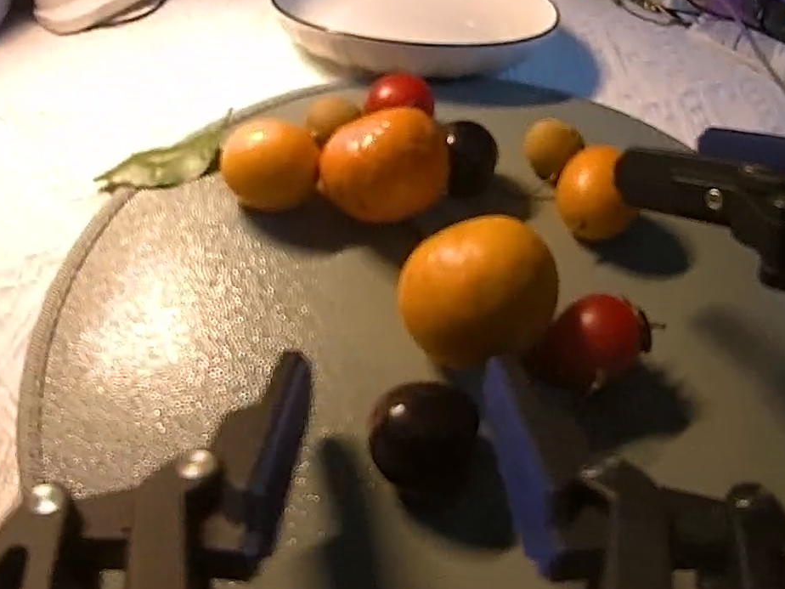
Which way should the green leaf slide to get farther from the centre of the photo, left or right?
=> left
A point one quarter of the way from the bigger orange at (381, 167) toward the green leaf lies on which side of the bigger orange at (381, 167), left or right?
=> left
